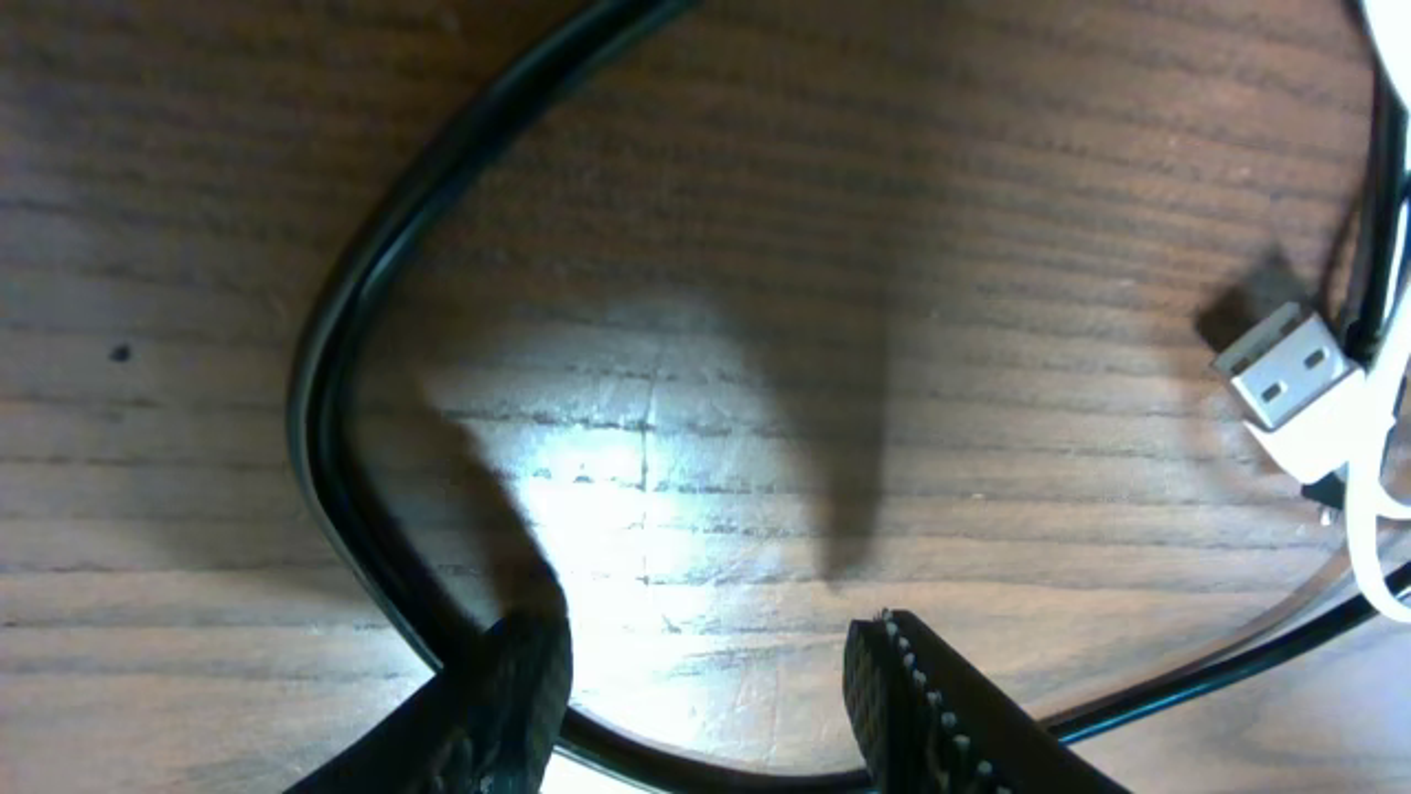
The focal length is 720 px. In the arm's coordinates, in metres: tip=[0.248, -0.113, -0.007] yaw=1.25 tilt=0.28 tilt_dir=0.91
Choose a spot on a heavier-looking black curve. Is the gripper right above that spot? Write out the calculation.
Heavier-looking black curve: pixel (356, 301)
Going straight down, the gripper lands at: (690, 613)
Error right in the picture ≈ -0.032 m
Error up in the picture ≈ 0.052 m
Picture right, in the arm's axes = (cos(yaw), sin(yaw)) = (cos(1.25), sin(1.25)) = (0.315, 0.949)
Picture up, in the arm's axes = (-sin(yaw), cos(yaw)) = (-0.949, 0.315)
Move = error right · picture right + error up · picture up = -0.032 · (0.315, 0.949) + 0.052 · (-0.949, 0.315) = (-0.059, -0.014) m
Target = tip + move = (0.248, -0.113) + (-0.059, -0.014) = (0.189, -0.127) m
Length of the move = √((-0.059)² + (-0.014)²) = 0.061 m
Lined up (within 0.02 m)? 0.061 ≥ 0.02, so no
